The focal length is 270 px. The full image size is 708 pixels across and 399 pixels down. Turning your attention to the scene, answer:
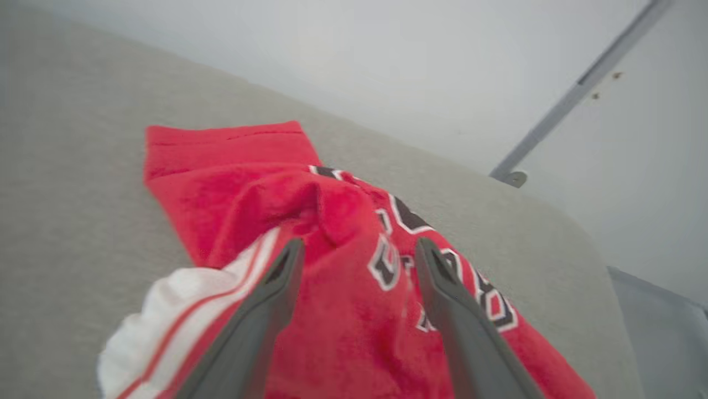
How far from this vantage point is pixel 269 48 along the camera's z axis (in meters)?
0.42

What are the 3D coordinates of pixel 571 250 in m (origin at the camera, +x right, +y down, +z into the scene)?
(0.275, 0.064, 0.335)

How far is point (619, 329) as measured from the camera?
0.29 metres

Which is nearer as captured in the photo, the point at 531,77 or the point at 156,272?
the point at 156,272

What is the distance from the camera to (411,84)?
432 mm

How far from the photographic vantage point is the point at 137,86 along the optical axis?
295 mm

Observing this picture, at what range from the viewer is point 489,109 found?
1.448 ft

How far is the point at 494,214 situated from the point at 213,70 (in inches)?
15.37

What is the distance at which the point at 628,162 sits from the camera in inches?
19.63

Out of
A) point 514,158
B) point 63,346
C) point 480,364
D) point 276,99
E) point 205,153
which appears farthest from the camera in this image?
point 514,158

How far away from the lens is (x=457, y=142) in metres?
0.49

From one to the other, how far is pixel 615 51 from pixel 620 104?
102 millimetres

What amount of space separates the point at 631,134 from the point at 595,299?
346 mm

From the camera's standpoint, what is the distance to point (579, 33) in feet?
1.14

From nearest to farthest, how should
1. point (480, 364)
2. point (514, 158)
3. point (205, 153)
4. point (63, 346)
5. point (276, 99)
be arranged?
point (480, 364) → point (63, 346) → point (205, 153) → point (276, 99) → point (514, 158)

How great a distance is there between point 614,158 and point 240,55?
695mm

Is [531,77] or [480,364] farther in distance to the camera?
[531,77]

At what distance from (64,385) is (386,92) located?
46.8 cm

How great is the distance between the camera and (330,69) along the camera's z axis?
1.426ft

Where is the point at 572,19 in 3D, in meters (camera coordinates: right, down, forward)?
(0.284, -0.231, 0.336)

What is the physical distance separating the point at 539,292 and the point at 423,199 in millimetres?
149

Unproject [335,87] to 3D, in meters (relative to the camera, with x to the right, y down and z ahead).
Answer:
(-0.028, -0.185, 0.456)
